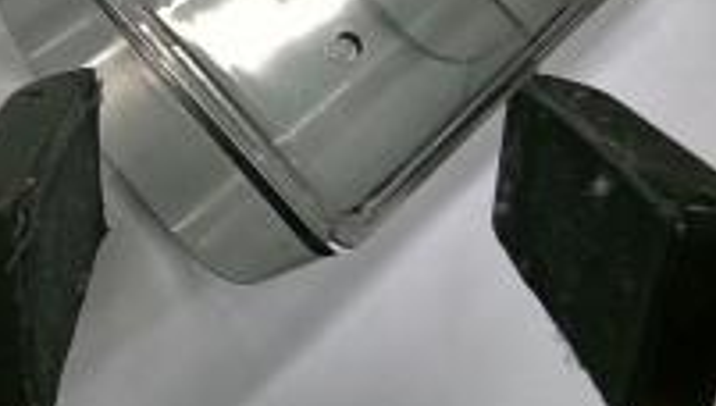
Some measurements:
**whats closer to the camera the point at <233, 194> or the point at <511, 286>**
the point at <233, 194>

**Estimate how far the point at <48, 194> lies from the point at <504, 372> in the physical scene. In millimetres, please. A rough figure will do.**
approx. 94 millimetres

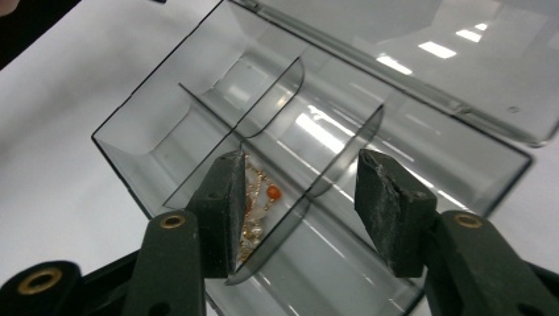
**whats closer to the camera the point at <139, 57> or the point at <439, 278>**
the point at <439, 278>

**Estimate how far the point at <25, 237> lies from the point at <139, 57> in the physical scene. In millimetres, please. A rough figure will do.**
approx. 173 millimetres

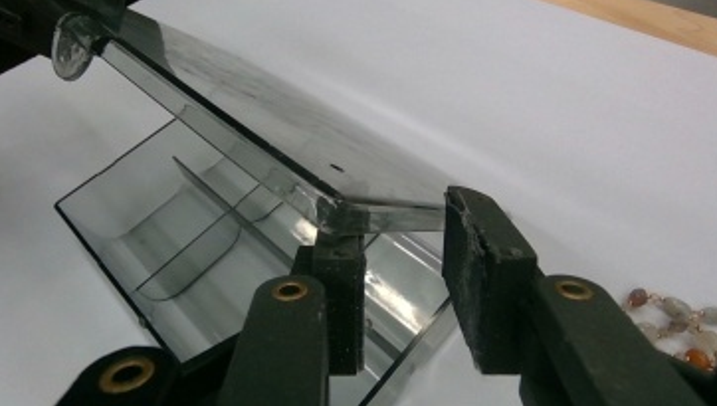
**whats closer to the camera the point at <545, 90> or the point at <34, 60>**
the point at <545, 90>

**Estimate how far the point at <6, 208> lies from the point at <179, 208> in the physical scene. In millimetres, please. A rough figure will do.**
approx. 125 millimetres

